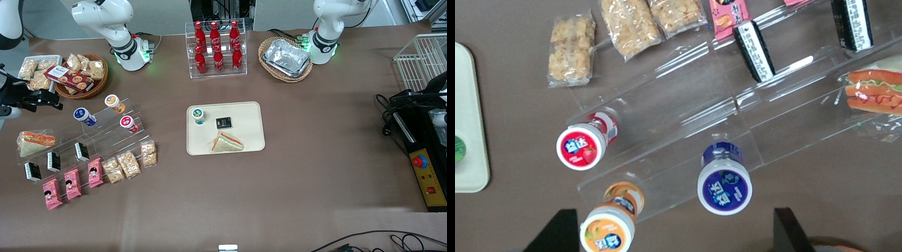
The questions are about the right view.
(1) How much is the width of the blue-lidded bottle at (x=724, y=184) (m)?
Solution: 0.052 meters.
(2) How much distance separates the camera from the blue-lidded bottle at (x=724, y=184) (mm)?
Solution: 334 millimeters.
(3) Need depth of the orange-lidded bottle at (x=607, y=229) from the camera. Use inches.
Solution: 13.7 inches.
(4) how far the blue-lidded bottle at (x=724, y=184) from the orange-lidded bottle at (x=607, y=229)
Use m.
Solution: 0.132 meters.
